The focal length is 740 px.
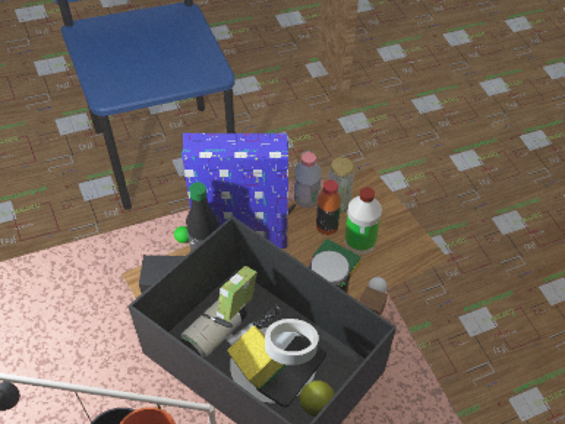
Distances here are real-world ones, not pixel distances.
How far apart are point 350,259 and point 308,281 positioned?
0.185 m

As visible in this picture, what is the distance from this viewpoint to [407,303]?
2.427 metres

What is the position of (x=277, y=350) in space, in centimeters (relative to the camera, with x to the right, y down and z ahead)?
(-1.0, 23.9, 127.8)

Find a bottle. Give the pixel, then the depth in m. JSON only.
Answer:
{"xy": [328, 208], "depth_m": 1.546}

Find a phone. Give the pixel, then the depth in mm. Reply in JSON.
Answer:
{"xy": [293, 376], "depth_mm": 1356}

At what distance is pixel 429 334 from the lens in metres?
2.352

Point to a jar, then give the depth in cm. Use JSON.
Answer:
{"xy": [210, 332], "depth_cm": 139.1}

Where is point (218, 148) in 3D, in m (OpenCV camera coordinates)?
(-0.111, -0.112, 1.390)

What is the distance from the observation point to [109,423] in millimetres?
1120

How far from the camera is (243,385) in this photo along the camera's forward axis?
1.370 metres

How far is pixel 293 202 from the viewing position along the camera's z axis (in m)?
1.673

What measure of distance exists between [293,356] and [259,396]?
13.8 centimetres

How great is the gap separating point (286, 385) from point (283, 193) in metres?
0.368

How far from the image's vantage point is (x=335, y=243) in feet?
5.125

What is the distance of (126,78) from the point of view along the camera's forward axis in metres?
2.393

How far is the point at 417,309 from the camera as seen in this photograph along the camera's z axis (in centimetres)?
241.3
